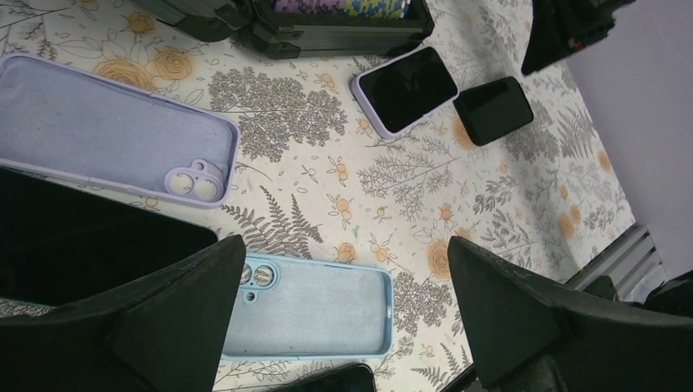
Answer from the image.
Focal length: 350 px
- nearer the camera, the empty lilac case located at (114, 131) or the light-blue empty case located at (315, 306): empty lilac case
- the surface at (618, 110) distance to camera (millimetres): 634
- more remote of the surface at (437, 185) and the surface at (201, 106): surface at (437, 185)
